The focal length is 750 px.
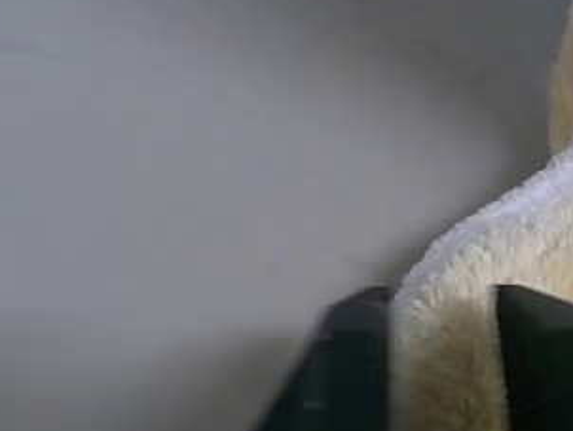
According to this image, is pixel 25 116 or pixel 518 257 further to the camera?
pixel 25 116

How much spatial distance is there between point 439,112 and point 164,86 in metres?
0.059

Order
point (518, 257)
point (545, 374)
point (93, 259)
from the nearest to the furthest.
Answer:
point (545, 374) < point (518, 257) < point (93, 259)

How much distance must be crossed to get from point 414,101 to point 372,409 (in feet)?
0.361

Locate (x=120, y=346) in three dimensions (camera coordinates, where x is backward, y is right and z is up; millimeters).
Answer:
(-113, -24, -20)

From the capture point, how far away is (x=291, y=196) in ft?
0.461

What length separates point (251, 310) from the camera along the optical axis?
12.0 centimetres

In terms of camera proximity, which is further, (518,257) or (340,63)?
(340,63)

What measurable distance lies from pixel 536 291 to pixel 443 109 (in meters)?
0.083

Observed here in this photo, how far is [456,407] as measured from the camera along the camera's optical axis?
8.3 centimetres

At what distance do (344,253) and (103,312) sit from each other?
0.041 m

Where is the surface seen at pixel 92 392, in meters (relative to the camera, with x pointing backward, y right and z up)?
(-0.107, -0.027, -0.025)

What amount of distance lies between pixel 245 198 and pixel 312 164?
0.016 meters

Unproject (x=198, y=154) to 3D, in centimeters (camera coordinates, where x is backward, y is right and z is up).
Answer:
(-14.8, -1.7, 1.2)

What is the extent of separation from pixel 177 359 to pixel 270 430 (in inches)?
1.70

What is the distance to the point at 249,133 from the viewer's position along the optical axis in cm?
15.4

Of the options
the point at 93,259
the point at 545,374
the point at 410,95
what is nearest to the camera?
the point at 545,374

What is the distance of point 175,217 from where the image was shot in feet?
0.441

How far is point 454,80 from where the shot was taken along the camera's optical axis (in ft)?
0.570

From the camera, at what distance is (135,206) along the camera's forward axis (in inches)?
5.33

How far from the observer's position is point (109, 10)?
0.181 meters

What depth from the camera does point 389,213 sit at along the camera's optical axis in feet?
0.445

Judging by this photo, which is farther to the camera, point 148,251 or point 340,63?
point 340,63
